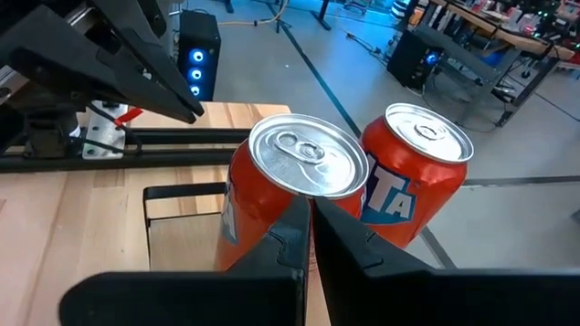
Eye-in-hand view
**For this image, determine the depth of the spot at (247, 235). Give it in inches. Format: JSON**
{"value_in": 5.1}

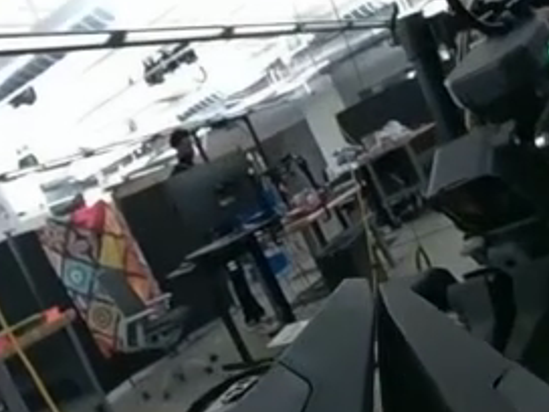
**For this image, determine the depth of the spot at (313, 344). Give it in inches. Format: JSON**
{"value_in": 3.1}

